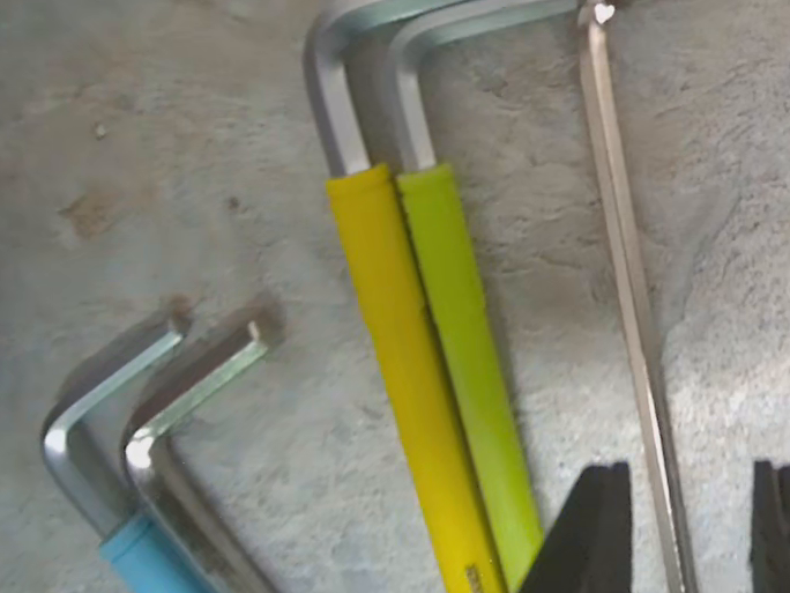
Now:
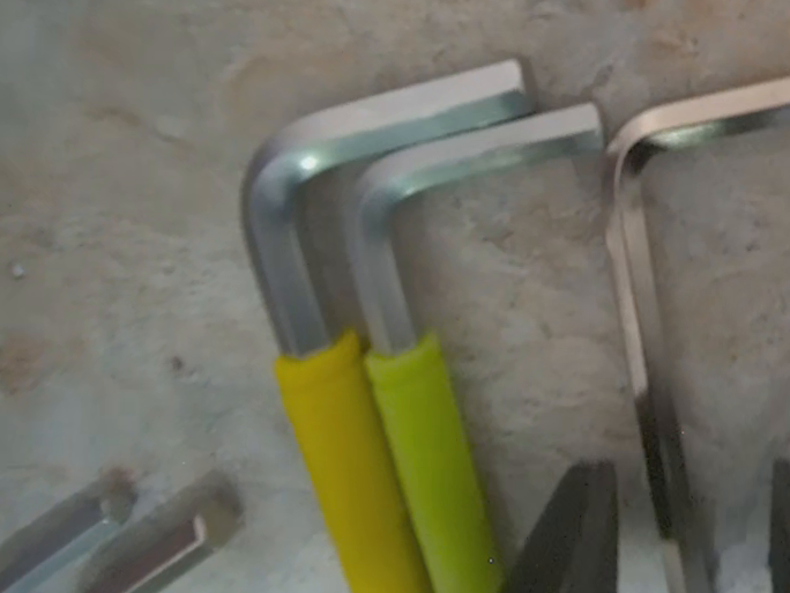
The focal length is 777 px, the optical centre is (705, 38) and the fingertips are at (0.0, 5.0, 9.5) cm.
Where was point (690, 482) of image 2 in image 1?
[643, 275]
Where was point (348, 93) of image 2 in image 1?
out of view
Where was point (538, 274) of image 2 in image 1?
[527, 115]
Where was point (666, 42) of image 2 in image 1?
out of view
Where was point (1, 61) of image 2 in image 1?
out of view
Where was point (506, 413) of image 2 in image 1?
[501, 228]
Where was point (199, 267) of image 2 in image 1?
[256, 121]
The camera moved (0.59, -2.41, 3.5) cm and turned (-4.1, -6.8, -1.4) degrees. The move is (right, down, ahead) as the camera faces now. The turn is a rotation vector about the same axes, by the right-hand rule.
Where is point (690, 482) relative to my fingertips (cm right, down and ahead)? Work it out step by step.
In image 1: (643, 275)
Lens distortion: small
Corrected for the turn = (643, 275) rotated by (4.1, 6.8, 1.4) degrees = (731, 214)
Parallax in y = 214 - 482 = -268 px
Pixels from centre = 214 - 38 = 176 px
Depth = (focal length × move down - pixels from centre × move ahead) / parallax = (777 × (-2.41) - 176 × 3.5) / (-268) = (-1872.57 - 616) / (-268) = -2488.57 / (-268) = 9.3 cm
Right of the camera ≈ -0.2 cm
Down from the camera ≈ 5.0 cm
Offset = (right, down, depth) - fingertips = (-0.2, 5.0, 9.3) - (0.0, 5.0, 9.5) = (-0.2, 0.0, -0.2) cm
Between the fingers? yes
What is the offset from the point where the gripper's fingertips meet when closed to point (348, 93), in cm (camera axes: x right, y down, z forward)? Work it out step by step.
In image 1: out of view, so can't triangulate
Depth ≈ 8.9 cm
Right of the camera = (x - centre x) × depth / focal length = (348 - 705) × 8.9 / 777 = -4.1 cm
Down from the camera = (y - centre y) × depth / focal length = (93 - 38) × 8.9 / 777 = 0.6 cm
Offset = (right, down, depth) - fingertips = (-4.1, 0.6, 8.9) - (0.0, 5.0, 9.5) = (-4.1, -4.4, -0.6) cm
Between the fingers? no
